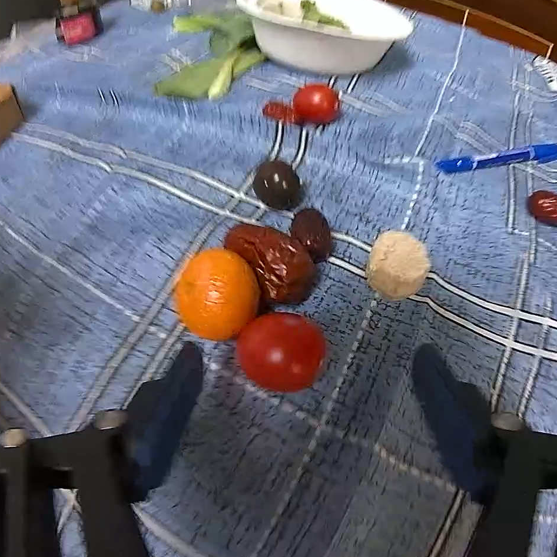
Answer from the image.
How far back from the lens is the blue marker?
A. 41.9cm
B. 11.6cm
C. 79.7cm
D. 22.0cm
D
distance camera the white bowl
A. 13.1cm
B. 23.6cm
B
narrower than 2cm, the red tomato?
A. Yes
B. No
B
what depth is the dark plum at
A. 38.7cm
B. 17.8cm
B
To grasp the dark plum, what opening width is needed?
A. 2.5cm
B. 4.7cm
A
